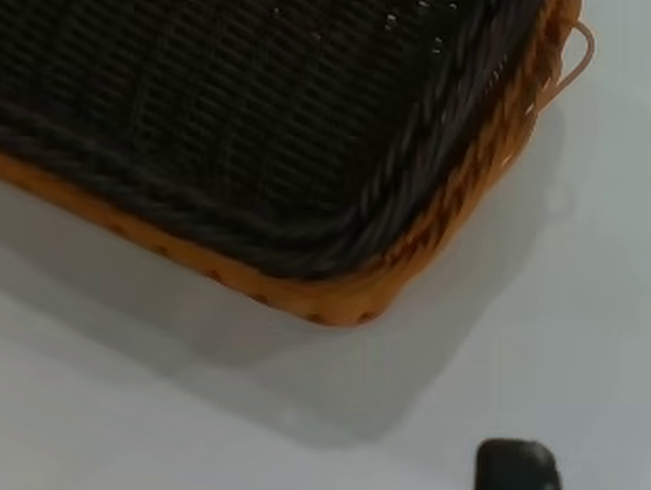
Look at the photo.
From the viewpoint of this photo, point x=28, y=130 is 47.8 centimeters away.
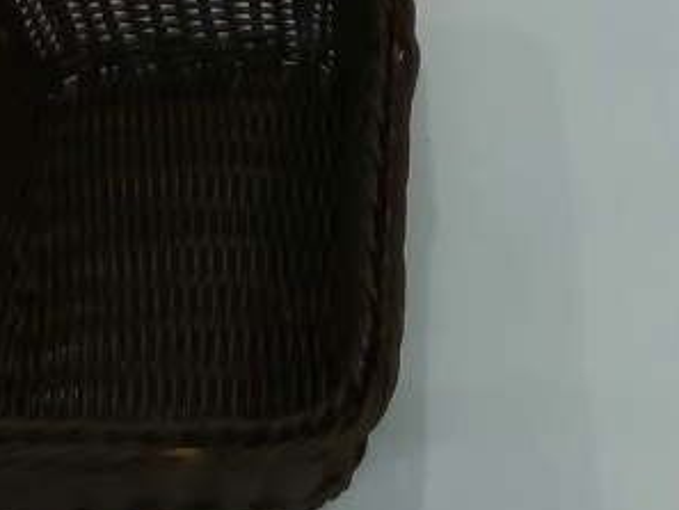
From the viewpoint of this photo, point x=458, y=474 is 53.8 centimeters away.
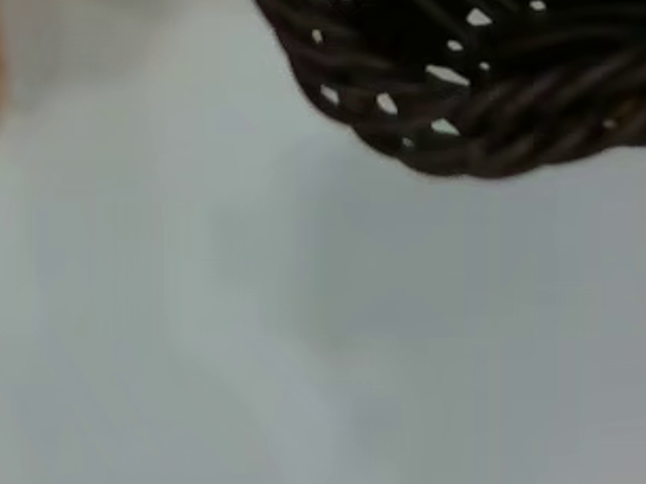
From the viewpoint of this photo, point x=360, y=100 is 24.4 centimeters away.
